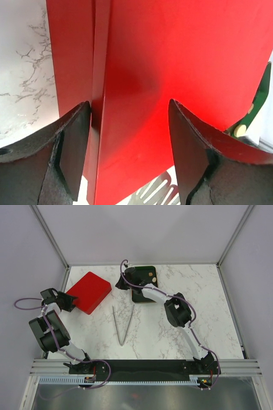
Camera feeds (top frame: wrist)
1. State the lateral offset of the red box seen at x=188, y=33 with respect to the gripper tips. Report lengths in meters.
0.039 m right.
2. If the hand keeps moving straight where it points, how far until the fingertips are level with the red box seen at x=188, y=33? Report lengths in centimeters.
~3.8 cm.
